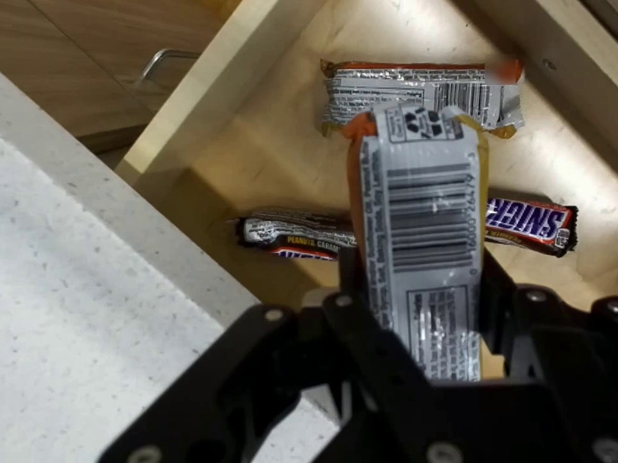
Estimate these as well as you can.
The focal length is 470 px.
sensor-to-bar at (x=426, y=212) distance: 13.7 centimeters.
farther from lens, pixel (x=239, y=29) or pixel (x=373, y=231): Pixel (x=239, y=29).
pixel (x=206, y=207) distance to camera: 34.9 centimeters.
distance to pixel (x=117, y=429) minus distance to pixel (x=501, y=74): -5.5 centimeters.
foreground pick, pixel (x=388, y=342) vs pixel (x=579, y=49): Pixel (x=388, y=342).
